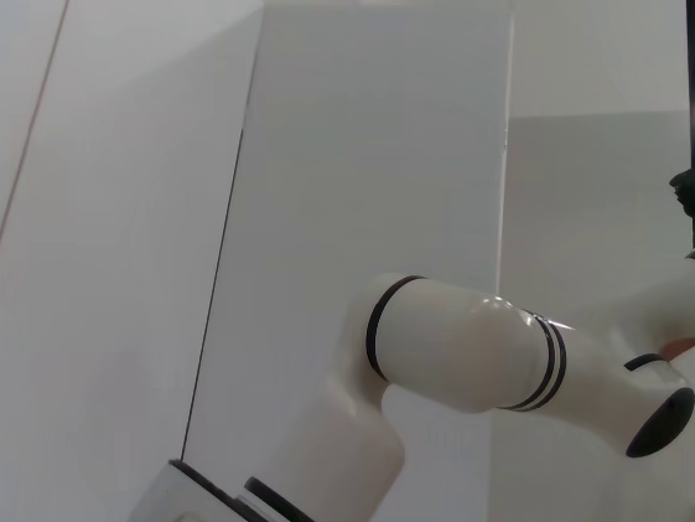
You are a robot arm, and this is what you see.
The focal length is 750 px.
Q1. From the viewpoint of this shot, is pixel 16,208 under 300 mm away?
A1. No

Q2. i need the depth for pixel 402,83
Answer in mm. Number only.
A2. 1151

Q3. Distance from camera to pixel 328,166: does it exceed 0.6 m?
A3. Yes

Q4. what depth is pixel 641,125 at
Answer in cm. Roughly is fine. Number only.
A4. 208

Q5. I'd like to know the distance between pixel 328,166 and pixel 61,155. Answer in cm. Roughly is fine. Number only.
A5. 44

